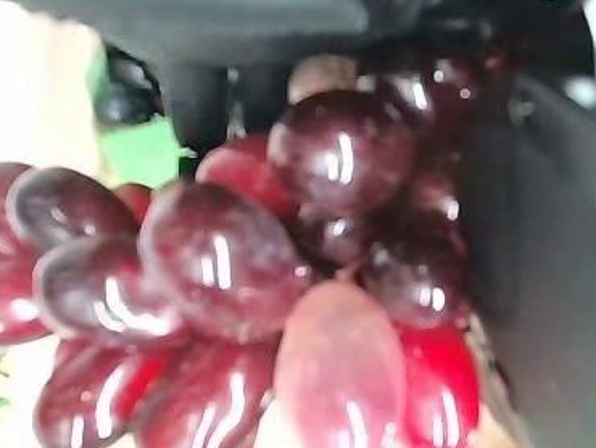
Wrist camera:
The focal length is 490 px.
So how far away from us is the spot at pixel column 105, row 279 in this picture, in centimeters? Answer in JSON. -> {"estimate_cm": 6.7}
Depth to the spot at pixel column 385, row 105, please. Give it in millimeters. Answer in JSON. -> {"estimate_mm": 68}
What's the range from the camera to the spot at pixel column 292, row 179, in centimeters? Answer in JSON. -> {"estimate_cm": 6.9}
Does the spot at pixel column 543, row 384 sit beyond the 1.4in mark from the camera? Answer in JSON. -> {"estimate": true}
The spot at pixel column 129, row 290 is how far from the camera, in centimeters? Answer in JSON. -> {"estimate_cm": 6.7}
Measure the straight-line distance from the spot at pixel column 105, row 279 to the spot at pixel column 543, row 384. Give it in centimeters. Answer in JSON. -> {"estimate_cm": 6.1}
